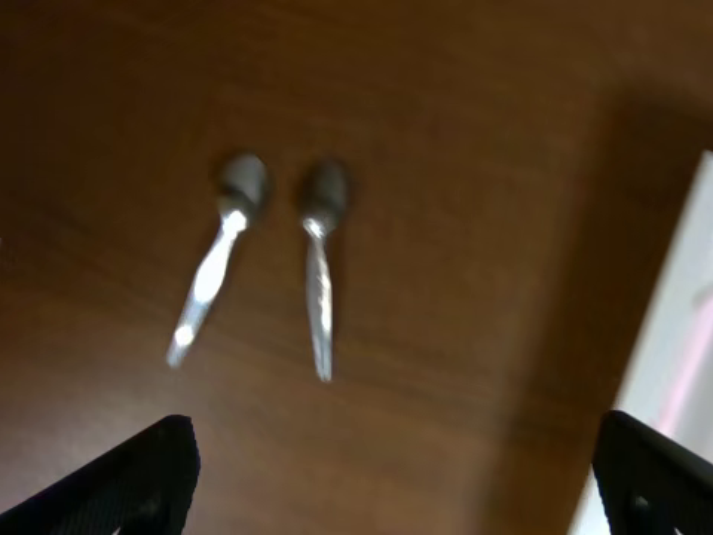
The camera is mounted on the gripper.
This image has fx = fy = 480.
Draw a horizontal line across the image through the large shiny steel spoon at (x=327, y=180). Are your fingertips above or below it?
below

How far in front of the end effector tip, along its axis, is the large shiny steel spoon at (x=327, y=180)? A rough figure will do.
20 centimeters

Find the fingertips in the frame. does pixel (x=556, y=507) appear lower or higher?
lower

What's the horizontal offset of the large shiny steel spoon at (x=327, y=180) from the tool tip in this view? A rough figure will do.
4 centimeters to the left

